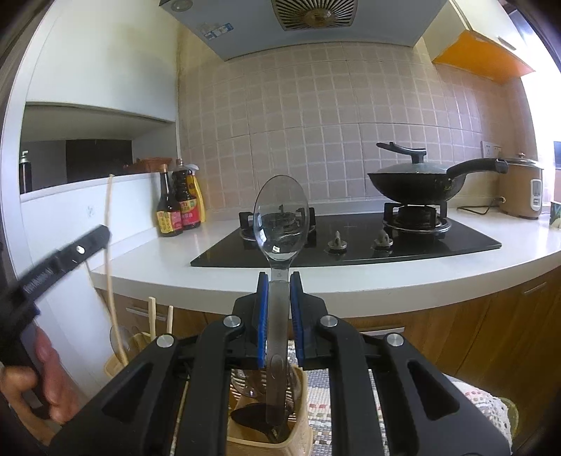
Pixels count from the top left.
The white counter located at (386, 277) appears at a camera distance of 31.0 centimetres.
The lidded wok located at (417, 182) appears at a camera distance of 42.7 centimetres.
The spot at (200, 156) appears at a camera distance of 91.0 centimetres.
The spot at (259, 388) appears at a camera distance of 13.1 centimetres.
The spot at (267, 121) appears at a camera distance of 81.8 centimetres.
